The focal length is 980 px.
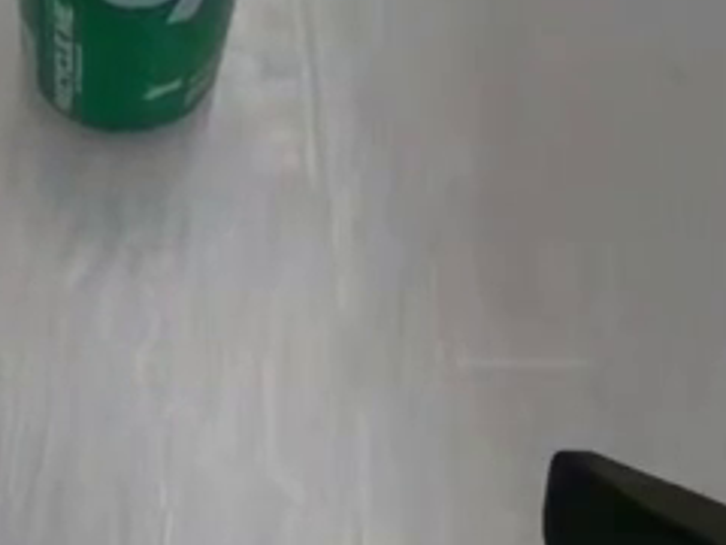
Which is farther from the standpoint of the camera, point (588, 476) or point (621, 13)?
point (621, 13)

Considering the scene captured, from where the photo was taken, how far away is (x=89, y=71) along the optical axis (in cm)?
28.3

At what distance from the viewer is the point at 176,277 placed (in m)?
0.31

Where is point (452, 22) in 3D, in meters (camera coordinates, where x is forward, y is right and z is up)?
(0.372, 0.029, 0.088)

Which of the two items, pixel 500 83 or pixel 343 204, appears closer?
pixel 343 204

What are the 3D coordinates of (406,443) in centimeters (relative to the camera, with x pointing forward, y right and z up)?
(30.5, 1.2, -5.2)

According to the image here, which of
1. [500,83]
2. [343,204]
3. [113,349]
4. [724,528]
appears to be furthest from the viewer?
[500,83]

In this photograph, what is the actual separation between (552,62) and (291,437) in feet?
0.55

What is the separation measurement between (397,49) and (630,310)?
118 millimetres

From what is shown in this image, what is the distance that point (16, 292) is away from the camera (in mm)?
292

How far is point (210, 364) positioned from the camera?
11.76 inches

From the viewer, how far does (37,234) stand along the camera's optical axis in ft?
0.99

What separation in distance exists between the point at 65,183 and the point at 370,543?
14.8 centimetres

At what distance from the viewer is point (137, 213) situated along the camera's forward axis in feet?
1.02

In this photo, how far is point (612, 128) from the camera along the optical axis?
0.37 m

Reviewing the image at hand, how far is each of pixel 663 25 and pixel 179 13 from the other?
0.662ft

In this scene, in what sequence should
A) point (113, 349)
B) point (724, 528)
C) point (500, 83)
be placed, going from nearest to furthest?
point (724, 528) < point (113, 349) < point (500, 83)

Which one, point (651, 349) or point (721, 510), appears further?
point (651, 349)

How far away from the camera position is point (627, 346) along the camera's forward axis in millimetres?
337

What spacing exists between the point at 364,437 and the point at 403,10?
0.16m

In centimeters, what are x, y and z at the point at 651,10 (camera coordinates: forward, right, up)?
(39.5, 10.0, 9.4)

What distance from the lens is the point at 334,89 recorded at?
0.35 meters

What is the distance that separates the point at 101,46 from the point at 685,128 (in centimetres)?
21.0
